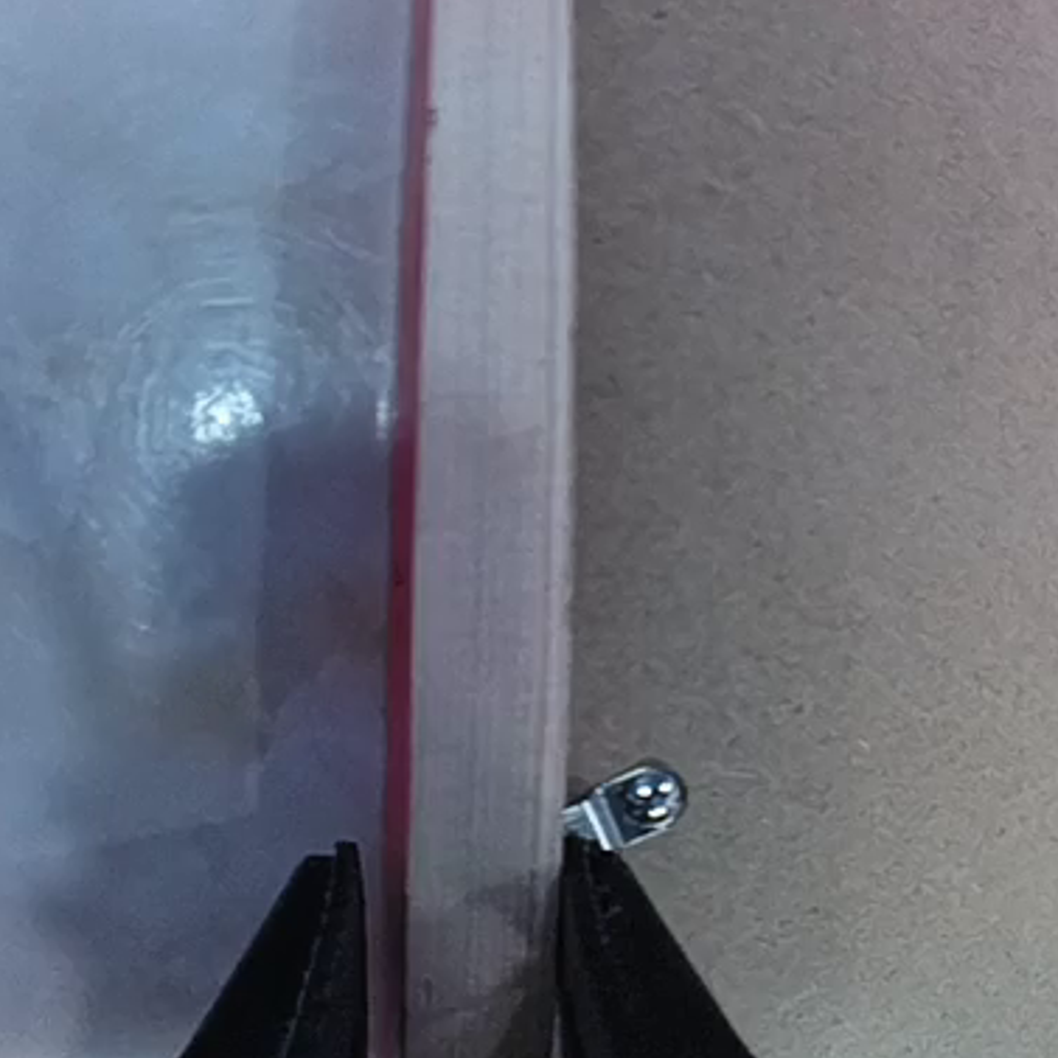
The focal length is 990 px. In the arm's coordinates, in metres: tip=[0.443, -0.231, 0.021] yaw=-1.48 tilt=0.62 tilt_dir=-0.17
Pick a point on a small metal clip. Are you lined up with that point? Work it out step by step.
Small metal clip: pixel (632, 806)
Going straight down, the gripper lands at: (458, 894)
Gap right in the picture ≈ 0.021 m
Gap up in the picture ≈ 0.006 m
Picture right, in the arm's axes = (cos(yaw), sin(yaw)) = (cos(-1.48), sin(-1.48)) = (0.091, -0.996)
Picture up, in the arm's axes = (-sin(yaw), cos(yaw)) = (0.996, 0.091)
Move = gap right · picture right + gap up · picture up = 0.021 · (0.091, -0.996) + 0.006 · (0.996, 0.091) = (0.008, -0.020) m
New position = tip + move = (0.443, -0.231) + (0.008, -0.020) = (0.451, -0.251) m
Length of the move = √(0.008² + (-0.020)²) = 0.022 m
Lined up (within 0.02 m)? 0.022 ≥ 0.02, so no
